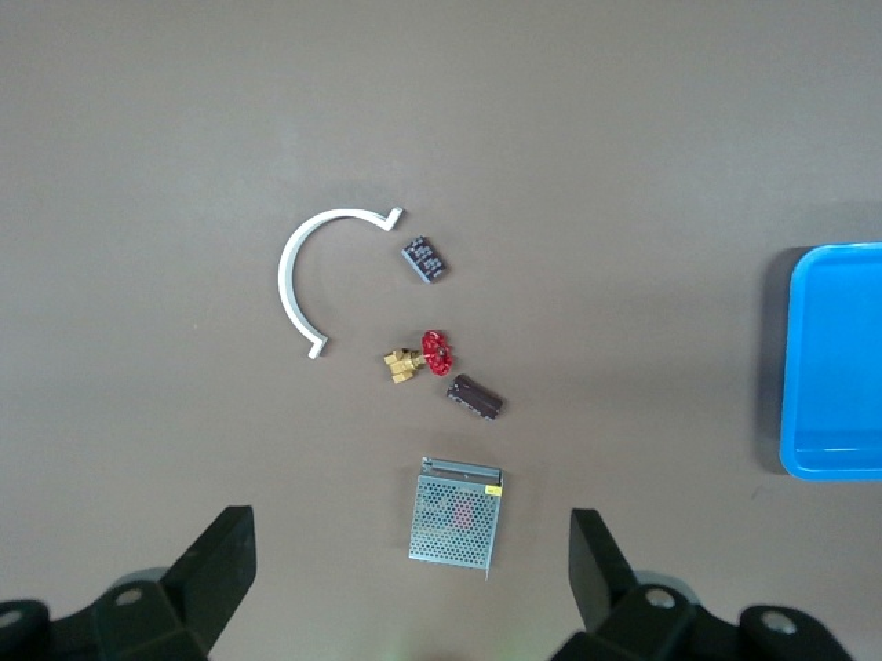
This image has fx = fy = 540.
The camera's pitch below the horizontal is 79 degrees.
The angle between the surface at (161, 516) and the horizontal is 0 degrees.
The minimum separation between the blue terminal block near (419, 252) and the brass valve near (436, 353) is 5.5cm.
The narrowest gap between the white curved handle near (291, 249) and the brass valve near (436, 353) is 7.0cm.
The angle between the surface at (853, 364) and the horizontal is 1 degree.
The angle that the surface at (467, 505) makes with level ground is 4 degrees.
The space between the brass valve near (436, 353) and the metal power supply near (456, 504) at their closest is 10.6cm.
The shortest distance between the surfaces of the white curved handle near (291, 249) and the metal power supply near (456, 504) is 18.1cm.
